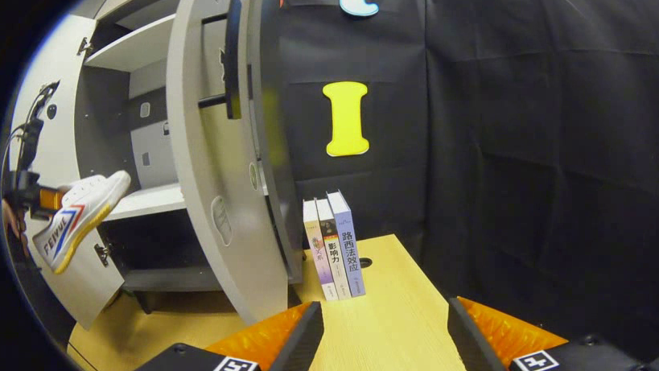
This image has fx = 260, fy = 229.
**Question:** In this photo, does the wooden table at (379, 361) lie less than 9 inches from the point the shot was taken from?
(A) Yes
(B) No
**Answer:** B

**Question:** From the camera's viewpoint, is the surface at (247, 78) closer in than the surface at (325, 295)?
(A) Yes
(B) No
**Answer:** A

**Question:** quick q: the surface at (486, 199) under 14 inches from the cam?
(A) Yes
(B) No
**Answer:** B

